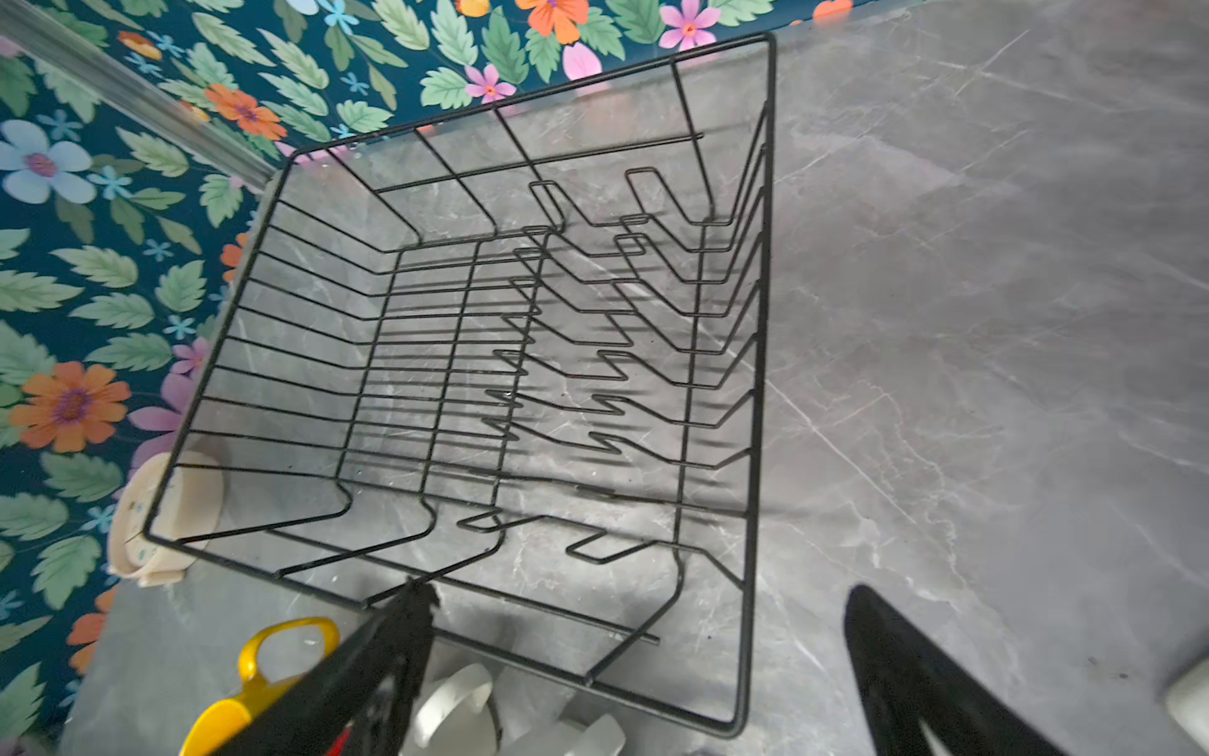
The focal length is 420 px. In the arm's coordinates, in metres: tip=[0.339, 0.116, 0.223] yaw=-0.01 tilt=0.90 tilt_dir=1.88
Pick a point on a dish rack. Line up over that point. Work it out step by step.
Dish rack: at (476, 407)
Going straight down, the gripper lands at: (749, 563)
Offset right in the image ≈ -0.230 m
Offset up in the image ≈ 0.121 m
Image right, in the arm's axes = (cos(yaw), sin(yaw)) = (cos(-0.01), sin(-0.01)) = (1.000, -0.010)
Image up, in the arm's axes = (-sin(yaw), cos(yaw)) = (0.010, 1.000)
Move = offset right · image right + offset up · image up = -0.230 · (1.000, -0.010) + 0.121 · (0.010, 1.000) = (-0.229, 0.123) m
Target = tip + move = (0.339, 0.116) + (-0.229, 0.123) = (0.110, 0.239) m
Length of the move = √((-0.229)² + 0.123²) = 0.260 m
Lined up before the move (within 0.02 m)? 0.260 ≥ 0.02, so no
